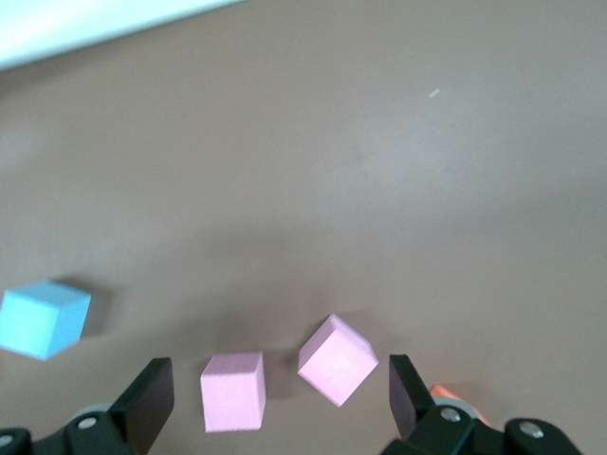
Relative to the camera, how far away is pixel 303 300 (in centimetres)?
44.7

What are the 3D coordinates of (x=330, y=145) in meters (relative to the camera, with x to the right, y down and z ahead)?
(0.029, -0.099, 0.435)

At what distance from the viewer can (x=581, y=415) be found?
454mm

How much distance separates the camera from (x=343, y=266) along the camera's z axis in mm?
444

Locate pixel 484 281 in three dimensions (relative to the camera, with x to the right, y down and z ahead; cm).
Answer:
(21.7, 6.3, 44.3)

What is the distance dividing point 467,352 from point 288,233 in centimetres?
26.4

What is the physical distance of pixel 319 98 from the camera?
431mm

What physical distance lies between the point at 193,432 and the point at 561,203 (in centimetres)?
53.2

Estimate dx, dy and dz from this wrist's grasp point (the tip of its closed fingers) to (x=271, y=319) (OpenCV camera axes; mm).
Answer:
(-31, 52, 285)

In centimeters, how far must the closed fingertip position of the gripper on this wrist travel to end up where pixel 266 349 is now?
30.3

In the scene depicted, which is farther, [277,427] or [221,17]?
[277,427]

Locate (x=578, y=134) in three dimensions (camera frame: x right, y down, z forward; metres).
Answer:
(0.324, -0.113, 0.432)

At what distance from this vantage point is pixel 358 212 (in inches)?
17.30

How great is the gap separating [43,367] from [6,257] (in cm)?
14.4

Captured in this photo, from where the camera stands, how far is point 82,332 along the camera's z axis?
1.482ft

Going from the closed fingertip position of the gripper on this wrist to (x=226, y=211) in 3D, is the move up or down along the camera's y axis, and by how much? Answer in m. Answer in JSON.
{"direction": "up", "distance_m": 0.080}

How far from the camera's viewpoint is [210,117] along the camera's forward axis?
0.434 metres

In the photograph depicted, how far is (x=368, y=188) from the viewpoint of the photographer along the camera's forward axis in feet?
1.435

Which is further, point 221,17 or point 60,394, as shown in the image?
point 60,394

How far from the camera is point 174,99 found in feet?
1.422

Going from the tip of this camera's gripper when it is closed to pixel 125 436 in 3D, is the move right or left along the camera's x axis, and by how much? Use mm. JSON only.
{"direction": "left", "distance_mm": 45}

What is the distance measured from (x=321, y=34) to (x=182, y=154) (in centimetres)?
21.7

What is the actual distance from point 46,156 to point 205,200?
200 mm

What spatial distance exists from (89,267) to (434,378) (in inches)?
17.59
